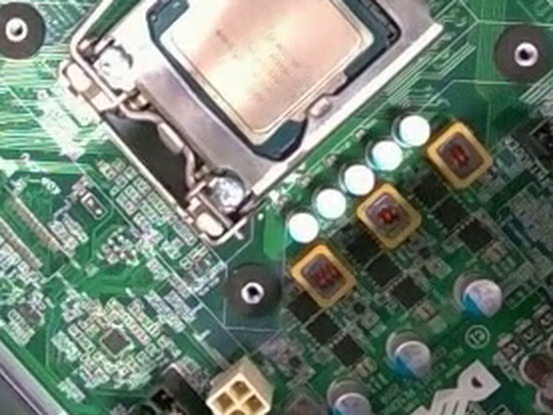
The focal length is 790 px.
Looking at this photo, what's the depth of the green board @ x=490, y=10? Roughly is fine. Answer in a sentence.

As far as I can tell, the green board @ x=490, y=10 is 16cm from the camera.

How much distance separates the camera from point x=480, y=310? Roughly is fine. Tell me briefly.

Point x=480, y=310 appears at a camera distance of 16cm.

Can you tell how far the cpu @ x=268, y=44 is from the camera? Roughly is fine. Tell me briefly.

The distance between the lens and the cpu @ x=268, y=44 is 16cm.

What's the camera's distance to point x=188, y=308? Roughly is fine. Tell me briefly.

The distance between the lens and point x=188, y=308 is 17cm.

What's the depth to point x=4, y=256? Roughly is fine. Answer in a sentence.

The distance between the camera and point x=4, y=256 comes out to 17cm.

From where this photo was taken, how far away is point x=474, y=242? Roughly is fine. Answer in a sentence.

The distance between the camera and point x=474, y=242 comes out to 17cm.

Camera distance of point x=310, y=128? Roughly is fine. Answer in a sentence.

As far as I can tell, point x=310, y=128 is 16cm from the camera.

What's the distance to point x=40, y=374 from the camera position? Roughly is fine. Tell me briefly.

The depth of point x=40, y=374 is 17cm.

